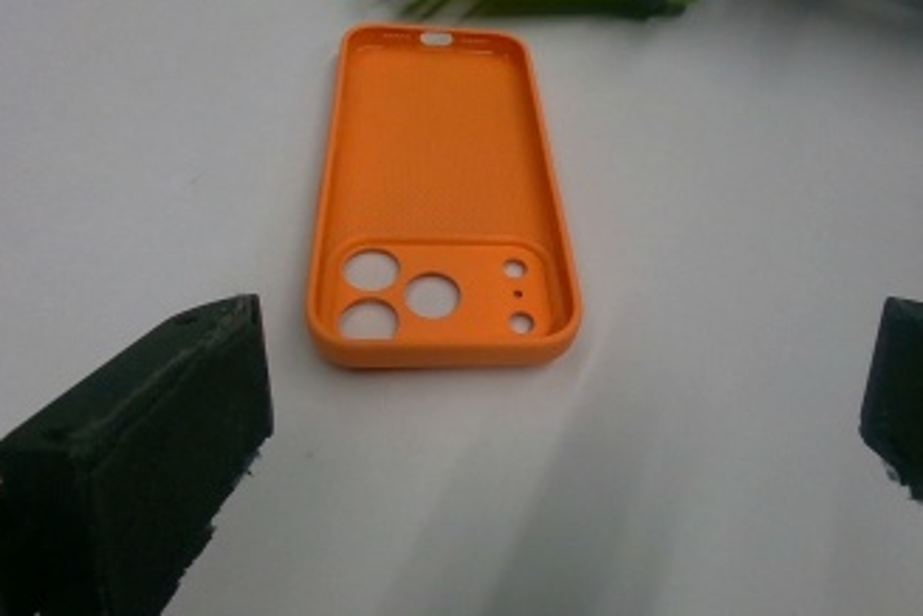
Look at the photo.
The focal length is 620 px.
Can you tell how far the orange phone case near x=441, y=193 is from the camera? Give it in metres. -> approx. 0.21 meters
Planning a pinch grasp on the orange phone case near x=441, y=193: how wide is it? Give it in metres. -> approx. 0.08 meters
